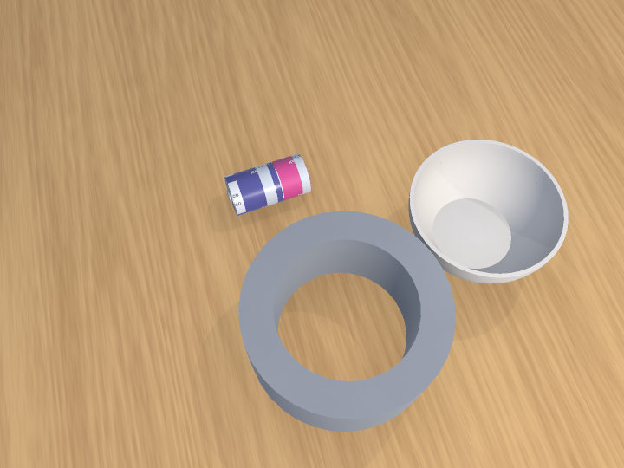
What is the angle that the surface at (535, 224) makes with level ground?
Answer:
57°
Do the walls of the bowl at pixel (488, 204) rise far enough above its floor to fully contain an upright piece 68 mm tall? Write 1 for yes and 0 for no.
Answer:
0
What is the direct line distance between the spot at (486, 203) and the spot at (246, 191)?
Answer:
154 mm
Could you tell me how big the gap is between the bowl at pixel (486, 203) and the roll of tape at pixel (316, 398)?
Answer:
4 mm
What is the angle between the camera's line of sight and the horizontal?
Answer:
64°
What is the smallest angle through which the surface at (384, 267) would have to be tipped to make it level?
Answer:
90°
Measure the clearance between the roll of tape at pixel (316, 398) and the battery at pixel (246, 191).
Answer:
35 mm
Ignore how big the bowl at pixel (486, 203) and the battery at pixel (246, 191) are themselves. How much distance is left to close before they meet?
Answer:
63 mm
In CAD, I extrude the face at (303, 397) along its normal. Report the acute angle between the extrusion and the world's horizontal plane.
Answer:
90°
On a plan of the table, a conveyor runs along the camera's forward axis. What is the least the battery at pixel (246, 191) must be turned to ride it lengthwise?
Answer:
68°
